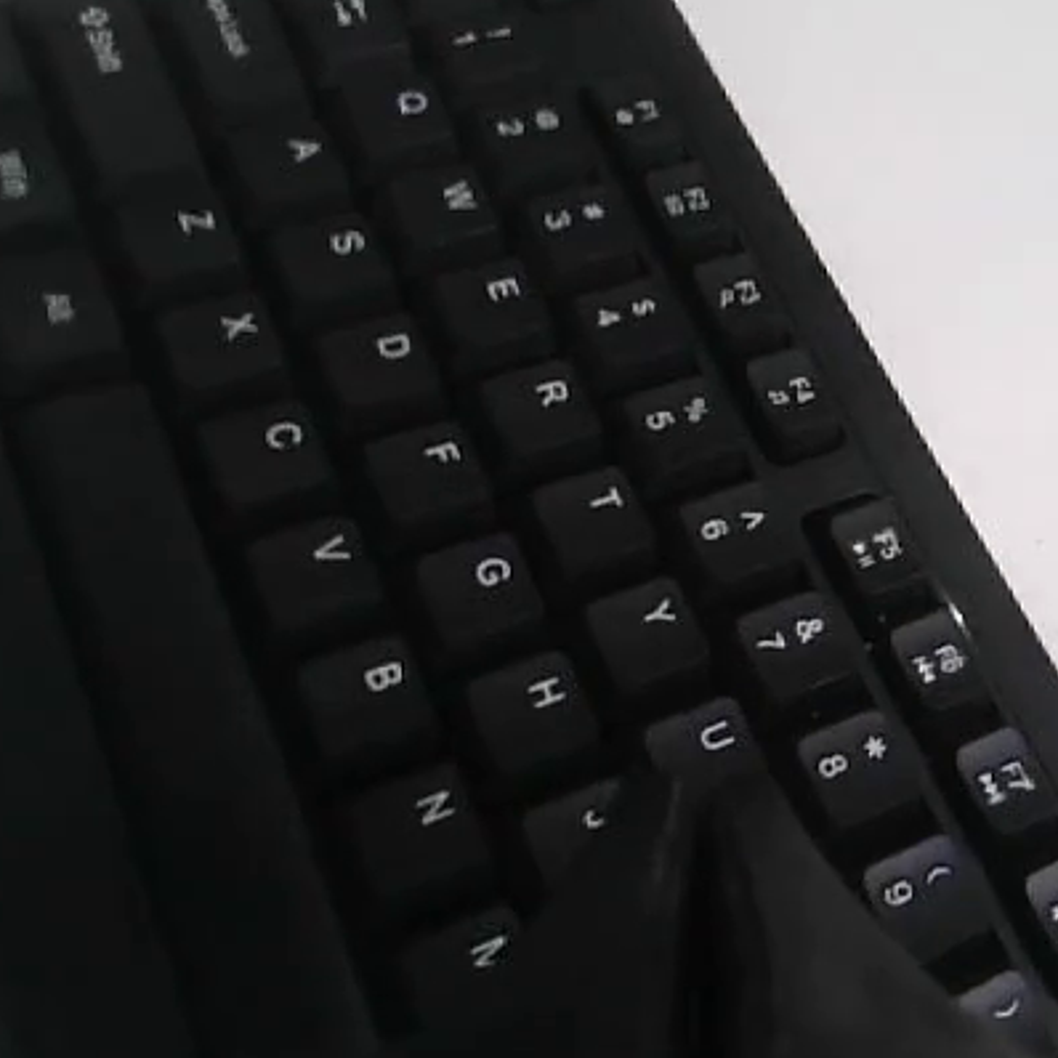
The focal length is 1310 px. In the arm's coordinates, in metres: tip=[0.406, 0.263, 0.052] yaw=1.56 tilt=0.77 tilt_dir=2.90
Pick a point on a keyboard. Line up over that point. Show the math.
Keyboard: pixel (378, 437)
Spot straight below the gripper: (601, 984)
Gap right in the picture: about -0.034 m
Gap up in the picture: about 0.074 m
Picture right, in the arm's axes = (cos(yaw), sin(yaw)) = (cos(1.56), sin(1.56)) = (0.011, 1.000)
Picture up, in the arm's axes = (-sin(yaw), cos(yaw)) = (-1.000, 0.011)
Move = gap right * picture right + gap up * picture up = -0.034 * (0.011, 1.000) + 0.074 * (-1.000, 0.011) = (-0.074, -0.033) m
New position = tip + move = (0.406, 0.263) + (-0.074, -0.033) = (0.332, 0.230) m
Length of the move = sqrt((-0.074)^2 + (-0.033)^2) = 0.081 m
Already lined up (within 0.02 m)? 0.081 >= 0.02, so no
